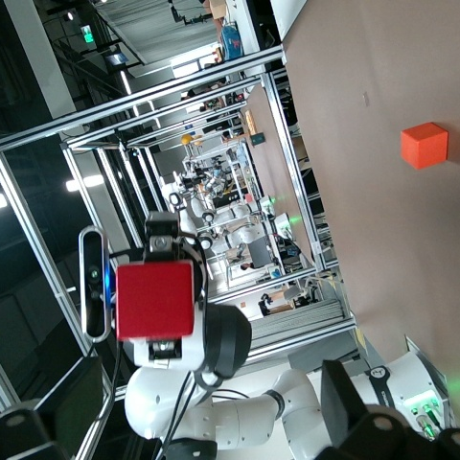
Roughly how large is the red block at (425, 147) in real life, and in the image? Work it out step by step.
Physical size ≈ 6.7 cm
Edge pixels: (425, 124), (425, 167)
Size in pixels = 167 − 124 = 43 px
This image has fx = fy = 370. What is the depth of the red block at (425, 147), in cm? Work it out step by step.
Depth = focal length × physical size / size in pixels = 370 × 6.7 / 43 = 57.7 cm
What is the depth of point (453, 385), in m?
0.823
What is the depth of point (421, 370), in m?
0.927
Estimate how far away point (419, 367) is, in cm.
93.1
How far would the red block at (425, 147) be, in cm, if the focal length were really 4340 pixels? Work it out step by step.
Depth = focal length × physical size / size in pixels = 4340 × 6.7 / 43 = 676.2 cm
